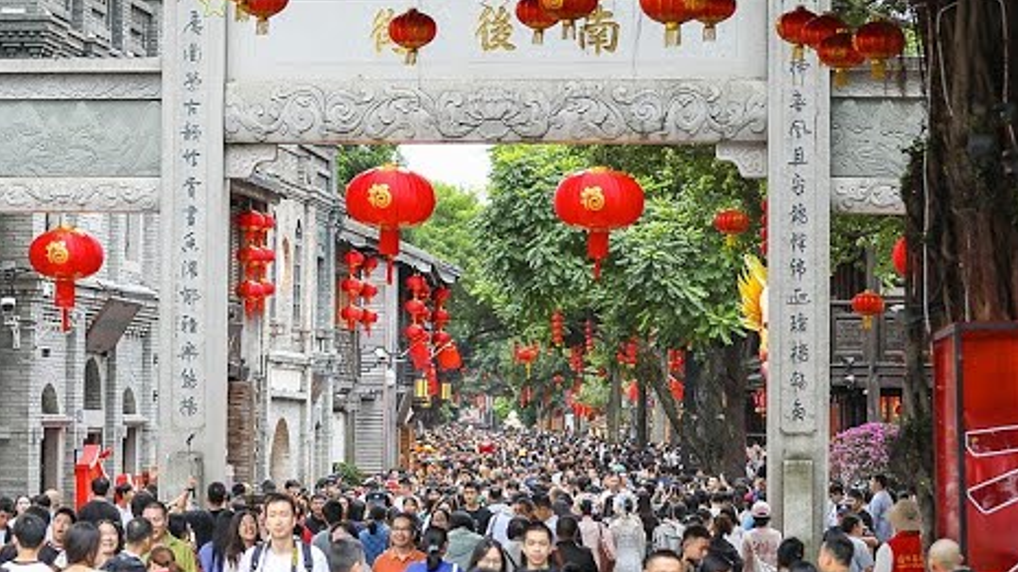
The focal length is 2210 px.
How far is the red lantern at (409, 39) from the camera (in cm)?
1351.6
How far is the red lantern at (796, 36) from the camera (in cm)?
1288.3
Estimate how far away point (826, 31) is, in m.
12.695
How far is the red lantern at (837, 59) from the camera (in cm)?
1269.5
